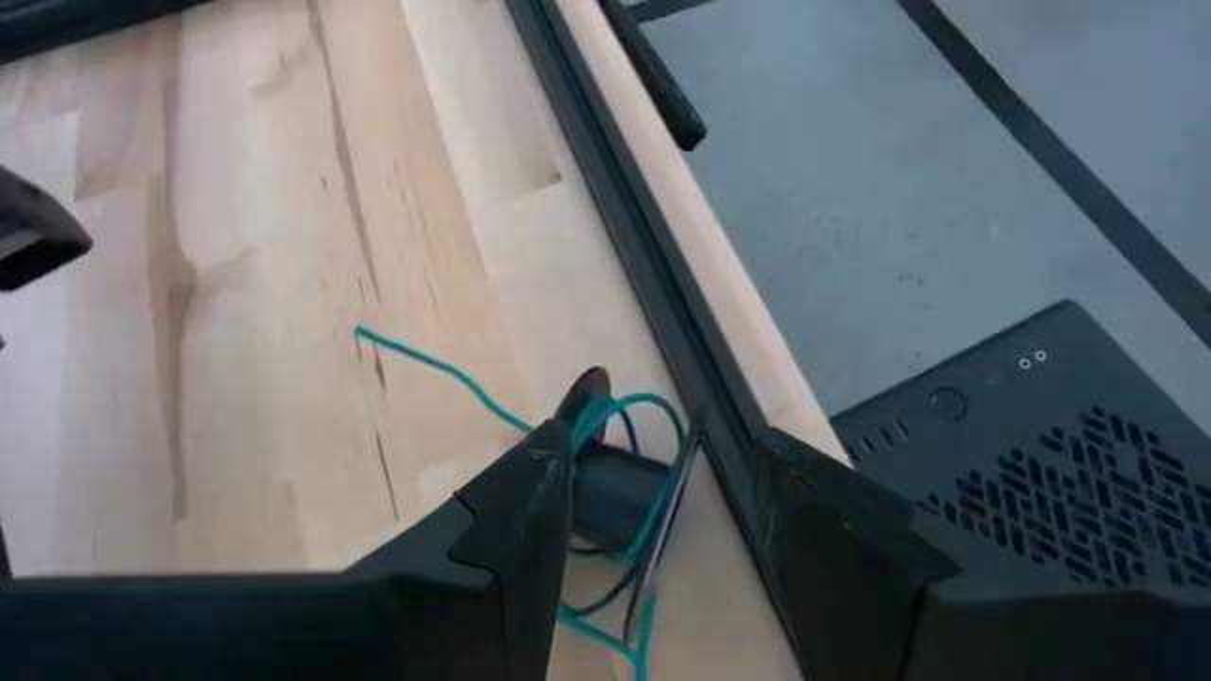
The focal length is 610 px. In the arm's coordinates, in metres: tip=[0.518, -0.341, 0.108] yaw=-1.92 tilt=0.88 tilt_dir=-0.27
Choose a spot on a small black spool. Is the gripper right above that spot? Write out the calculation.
Small black spool: at (615, 496)
Spot straight below the gripper: (671, 533)
Gap right in the image: about -0.015 m
Gap up in the image: about 0.008 m
Image right, in the arm's axes = (cos(yaw), sin(yaw)) = (cos(-1.92), sin(-1.92)) = (-0.342, -0.940)
Image up, in the arm's axes = (-sin(yaw), cos(yaw)) = (0.940, -0.342)
Move = gap right * image right + gap up * image up = -0.015 * (-0.342, -0.940) + 0.008 * (0.940, -0.342) = (0.013, 0.011) m
Goal = tip + move = (0.518, -0.341) + (0.013, 0.011) = (0.531, -0.330) m
Length of the move = sqrt(0.013^2 + 0.011^2) = 0.017 m
Lined up (within 0.02 m)? 0.017 < 0.02, so yes
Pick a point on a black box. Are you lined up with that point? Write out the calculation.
Black box: at (1024, 454)
Spot straight below the gripper: (671, 533)
Gap right in the image: about 0.217 m
Gap up in the image: about 0.087 m
Image right, in the arm's axes = (cos(yaw), sin(yaw)) = (cos(-1.92), sin(-1.92)) = (-0.342, -0.940)
Image up, in the arm's axes = (-sin(yaw), cos(yaw)) = (0.940, -0.342)
Move = gap right * image right + gap up * image up = 0.217 * (-0.342, -0.940) + 0.087 * (0.940, -0.342) = (0.008, -0.234) m
Goal = tip + move = (0.518, -0.341) + (0.008, -0.234) = (0.526, -0.575) m
Length of the move = sqrt(0.008^2 + (-0.234)^2) = 0.234 m
Lined up (within 0.02 m)? 0.234 >= 0.02, so no
